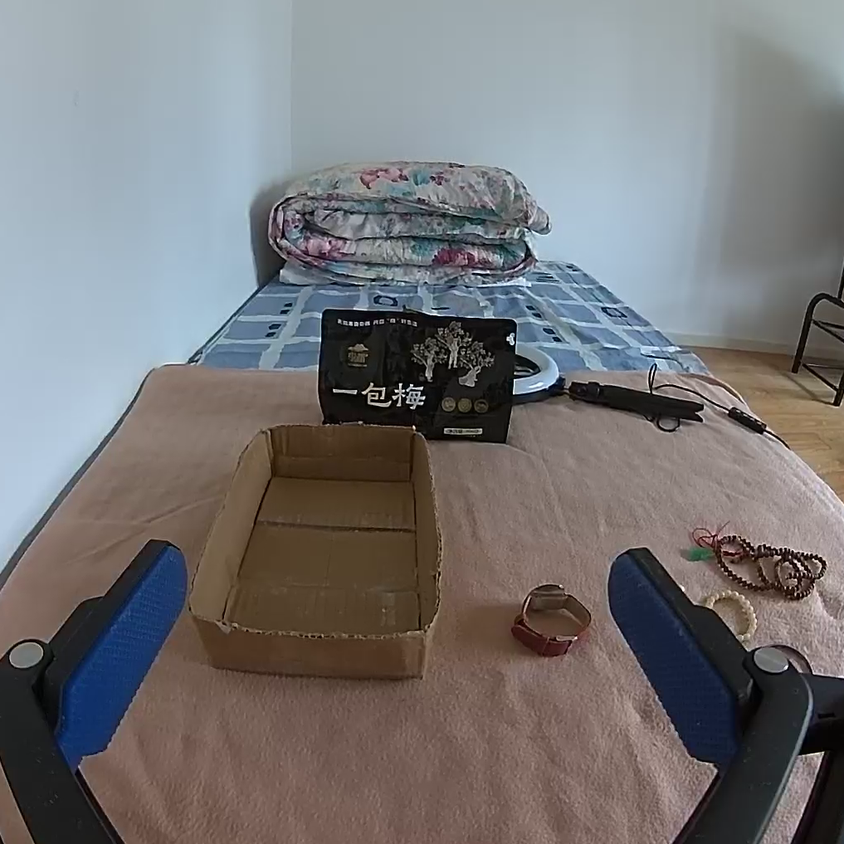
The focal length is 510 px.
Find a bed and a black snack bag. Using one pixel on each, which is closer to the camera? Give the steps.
Bed: pixel (308, 751), depth ≈ 27.6 cm
Black snack bag: pixel (417, 376), depth ≈ 61.6 cm
Comparison: 27.6 < 61.6
Closer: bed
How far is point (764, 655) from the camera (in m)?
0.063
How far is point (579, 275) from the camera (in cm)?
158.5
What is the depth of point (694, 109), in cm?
148.9
